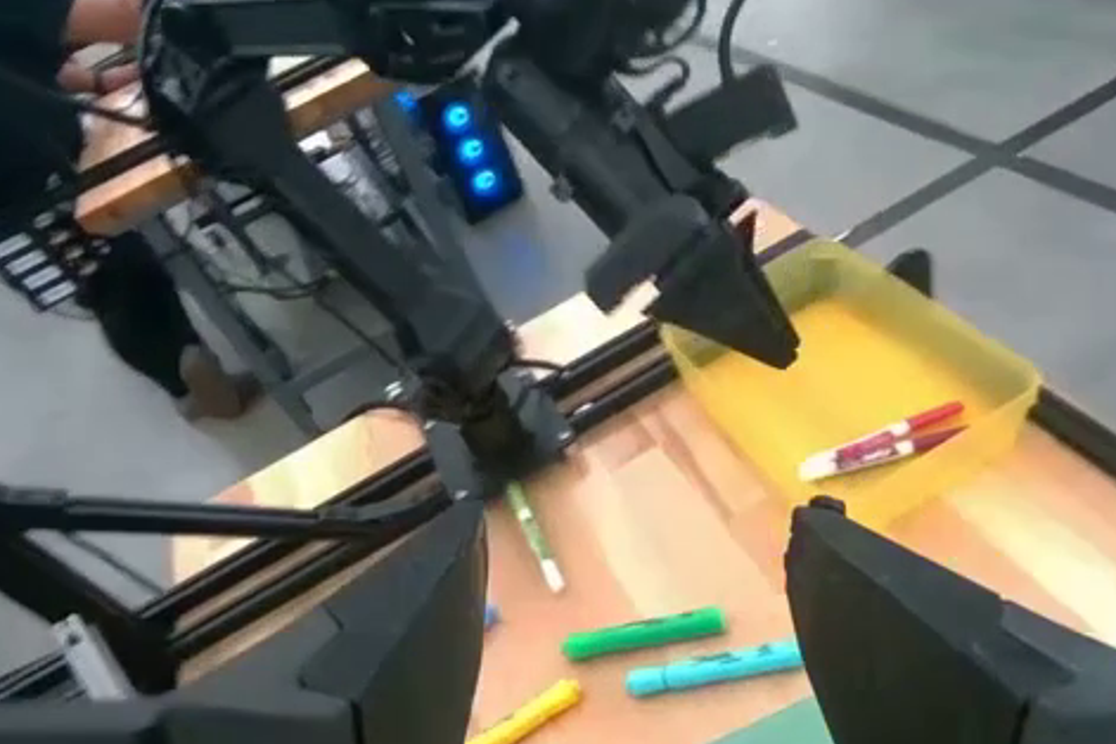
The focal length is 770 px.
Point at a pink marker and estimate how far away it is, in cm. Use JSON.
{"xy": [823, 465], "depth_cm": 61.6}
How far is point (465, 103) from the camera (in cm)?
249.4
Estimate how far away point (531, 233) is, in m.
2.607
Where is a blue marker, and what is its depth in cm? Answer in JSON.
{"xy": [764, 659], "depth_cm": 51.6}
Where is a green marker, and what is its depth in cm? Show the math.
Location: (697, 624)
Edges: (562, 650), (723, 619)
Size in the image = √((723 - 562)² + (650 - 619)²) = 164 px
Actual size ≈ 11.9 cm
Distance from the camera = focal length × actual size / size in the image = 770 × 11.9 / 164 = 55.9 cm
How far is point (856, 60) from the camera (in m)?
2.922
